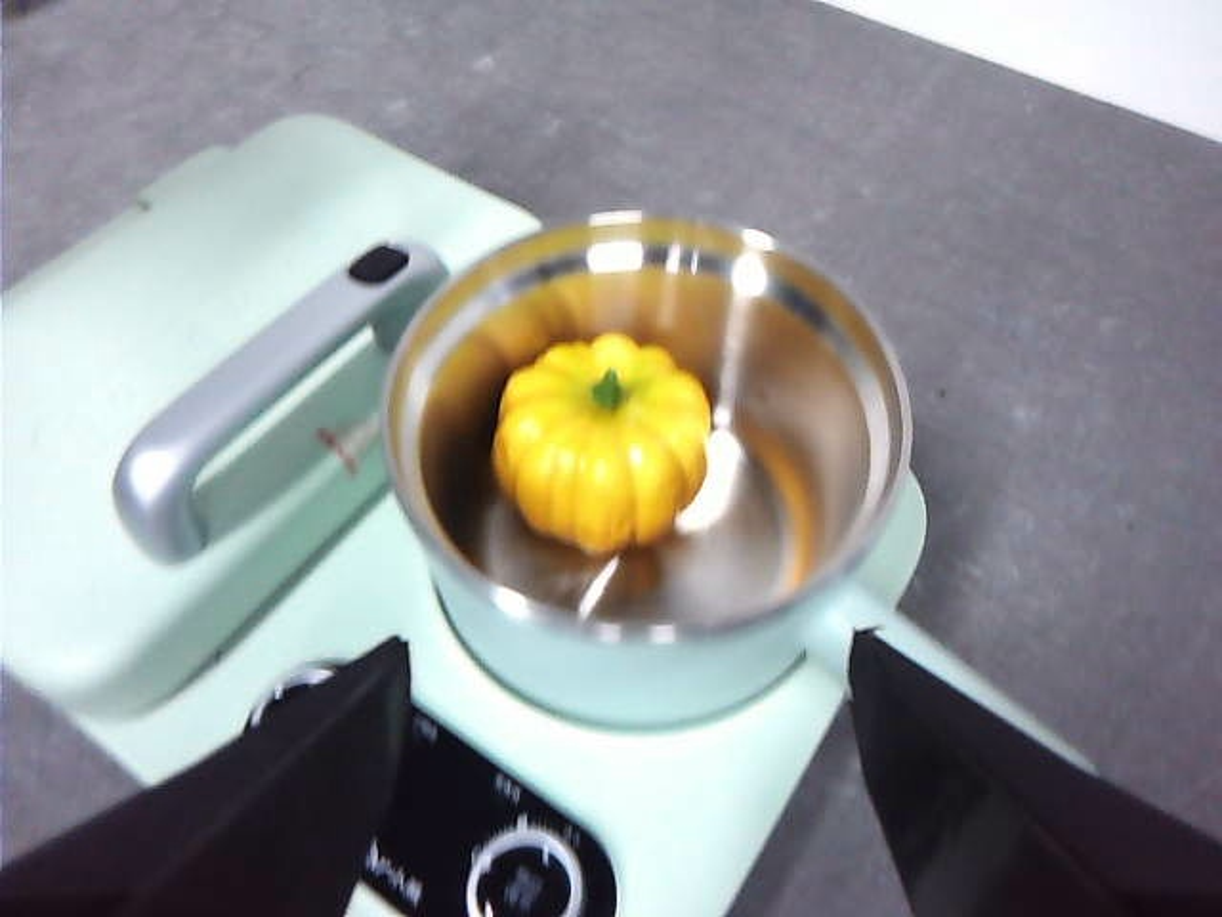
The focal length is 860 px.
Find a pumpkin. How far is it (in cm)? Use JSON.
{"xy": [600, 438], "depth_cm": 29.0}
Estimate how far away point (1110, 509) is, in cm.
40.0
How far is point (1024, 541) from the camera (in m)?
0.390
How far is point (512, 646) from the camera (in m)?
0.244
